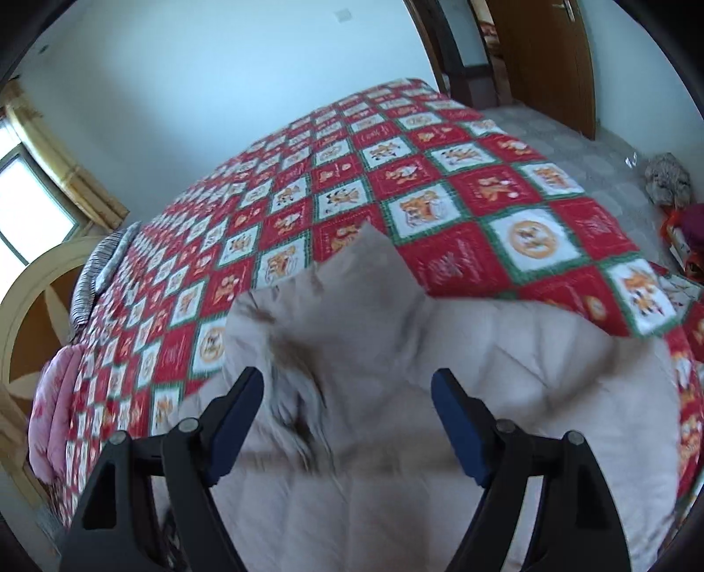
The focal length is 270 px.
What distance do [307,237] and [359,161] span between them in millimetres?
181

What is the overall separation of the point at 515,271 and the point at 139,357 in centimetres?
58.3

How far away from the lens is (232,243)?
430 mm

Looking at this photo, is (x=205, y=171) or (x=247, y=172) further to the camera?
(x=205, y=171)

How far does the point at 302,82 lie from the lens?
129.3 centimetres

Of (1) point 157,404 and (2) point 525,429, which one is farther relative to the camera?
(1) point 157,404

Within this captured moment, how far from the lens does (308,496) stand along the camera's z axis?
0.152m

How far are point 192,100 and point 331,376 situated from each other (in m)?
2.007

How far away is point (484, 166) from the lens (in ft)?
0.921

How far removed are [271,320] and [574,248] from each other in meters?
0.281

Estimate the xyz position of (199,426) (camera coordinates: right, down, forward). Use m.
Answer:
(-0.045, 0.039, 0.070)

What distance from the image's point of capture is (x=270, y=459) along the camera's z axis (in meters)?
0.178

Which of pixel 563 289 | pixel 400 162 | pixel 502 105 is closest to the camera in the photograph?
pixel 563 289

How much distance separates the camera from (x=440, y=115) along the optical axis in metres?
0.410

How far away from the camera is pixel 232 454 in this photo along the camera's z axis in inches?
2.94

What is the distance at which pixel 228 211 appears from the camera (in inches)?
20.94

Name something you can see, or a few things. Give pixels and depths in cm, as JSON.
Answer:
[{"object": "jacket", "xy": [528, 352], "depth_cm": 13.6}, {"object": "quilt", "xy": [484, 184], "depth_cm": 26.3}]

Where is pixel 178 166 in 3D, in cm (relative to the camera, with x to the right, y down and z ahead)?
(-123.5, -100.2, 155.8)
